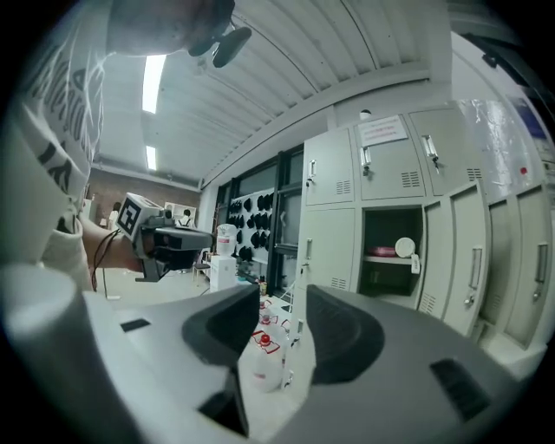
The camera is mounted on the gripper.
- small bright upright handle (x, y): [308, 248]
